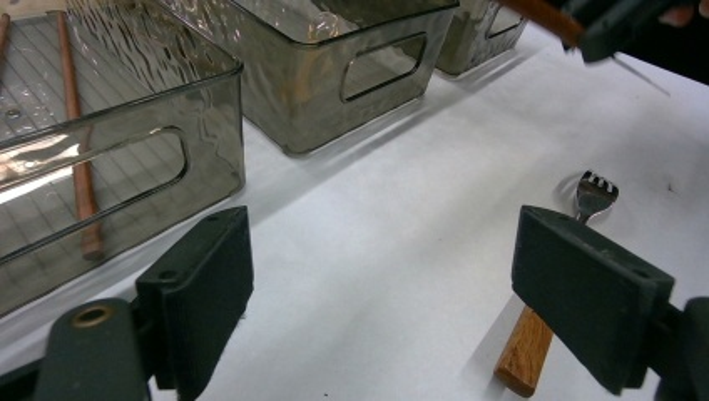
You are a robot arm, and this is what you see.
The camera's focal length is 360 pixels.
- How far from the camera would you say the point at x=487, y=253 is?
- 8.3 in
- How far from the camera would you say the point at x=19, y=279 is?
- 5.4 in
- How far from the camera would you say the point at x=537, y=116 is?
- 12.9 in
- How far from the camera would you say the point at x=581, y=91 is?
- 14.8 in
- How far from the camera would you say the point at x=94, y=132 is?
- 4.8 in
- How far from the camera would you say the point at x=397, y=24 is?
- 8.6 in
